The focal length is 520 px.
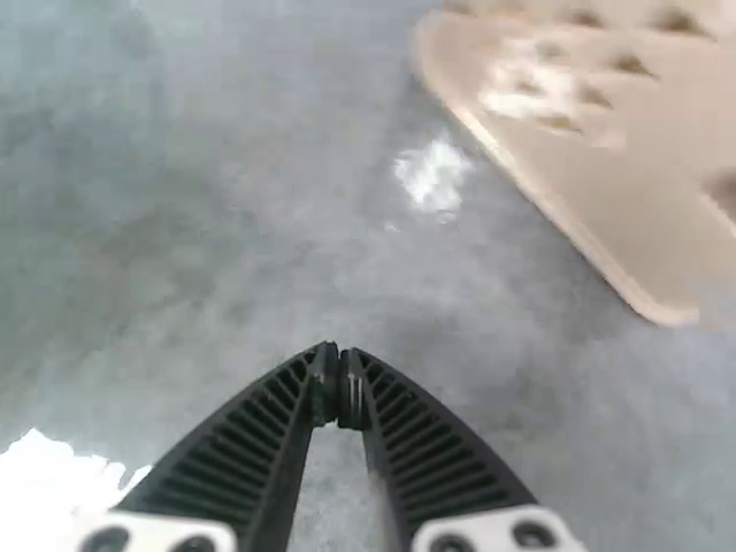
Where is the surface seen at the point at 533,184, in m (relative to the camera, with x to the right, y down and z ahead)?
(0.053, -0.032, 0.180)

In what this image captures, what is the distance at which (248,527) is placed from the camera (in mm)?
77

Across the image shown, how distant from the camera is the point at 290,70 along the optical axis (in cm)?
17.9

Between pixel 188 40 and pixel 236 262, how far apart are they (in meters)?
0.08

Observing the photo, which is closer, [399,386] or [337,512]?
[399,386]

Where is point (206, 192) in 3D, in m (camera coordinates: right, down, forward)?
(-0.056, -0.027, 0.168)

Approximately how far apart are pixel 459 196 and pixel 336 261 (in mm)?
49

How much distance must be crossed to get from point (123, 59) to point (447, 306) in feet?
0.44

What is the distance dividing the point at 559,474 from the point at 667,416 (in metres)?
0.04

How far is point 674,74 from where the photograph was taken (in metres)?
0.11

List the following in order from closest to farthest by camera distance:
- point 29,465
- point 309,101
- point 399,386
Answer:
1. point 399,386
2. point 29,465
3. point 309,101

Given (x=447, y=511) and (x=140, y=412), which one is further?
(x=140, y=412)

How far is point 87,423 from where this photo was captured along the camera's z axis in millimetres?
153

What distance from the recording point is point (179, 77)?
0.566ft

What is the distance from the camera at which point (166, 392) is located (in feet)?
0.52

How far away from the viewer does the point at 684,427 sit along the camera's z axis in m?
0.18

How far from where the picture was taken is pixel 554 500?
169 millimetres

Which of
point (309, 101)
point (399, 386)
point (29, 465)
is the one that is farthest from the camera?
point (309, 101)

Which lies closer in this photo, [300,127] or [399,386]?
[399,386]

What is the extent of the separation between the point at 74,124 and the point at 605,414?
198mm

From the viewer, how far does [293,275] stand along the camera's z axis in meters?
0.17

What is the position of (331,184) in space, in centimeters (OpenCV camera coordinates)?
(-1.6, -3.1, 17.5)

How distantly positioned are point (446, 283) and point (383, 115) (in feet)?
0.21
